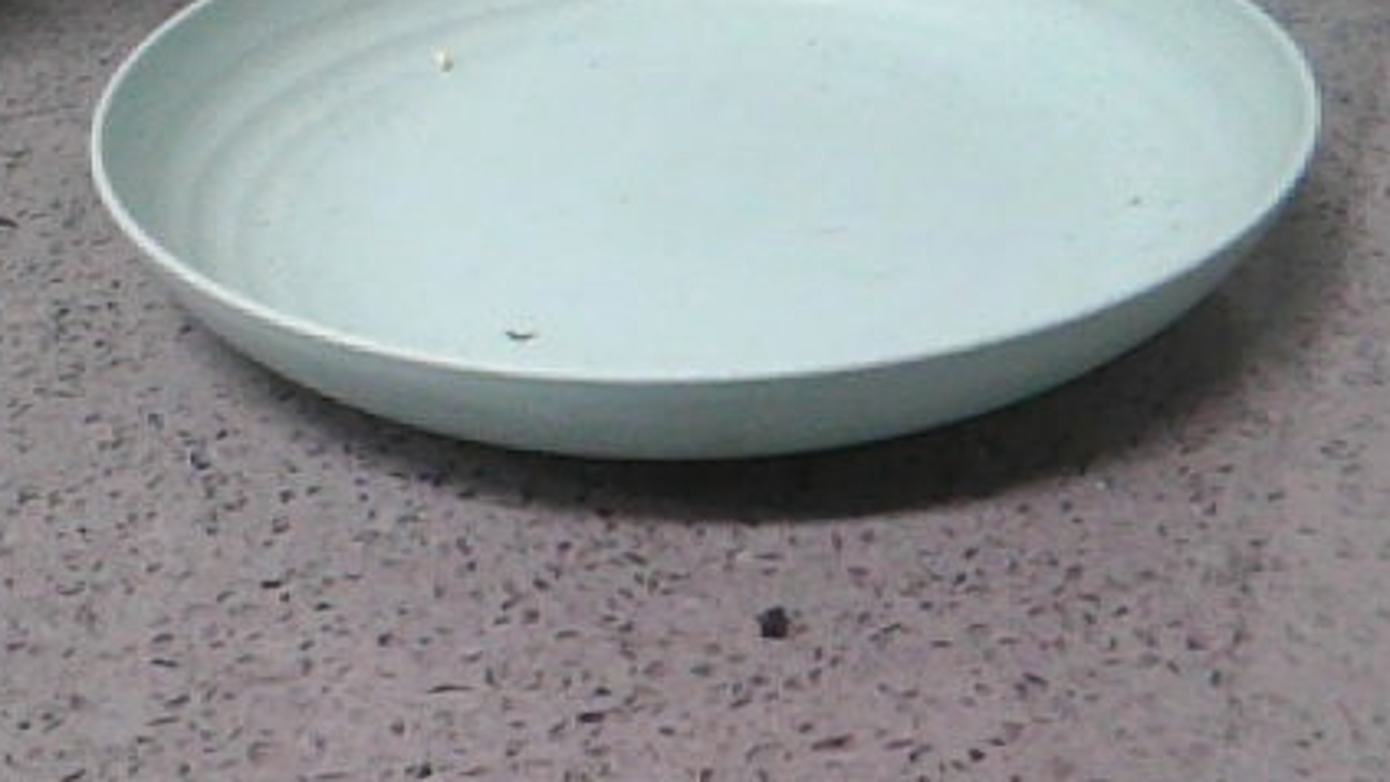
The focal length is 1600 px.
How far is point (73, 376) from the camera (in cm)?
25.6
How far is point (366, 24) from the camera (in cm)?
33.3
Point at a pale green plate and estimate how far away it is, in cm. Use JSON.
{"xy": [708, 149], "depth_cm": 30.2}
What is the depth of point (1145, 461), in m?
0.227
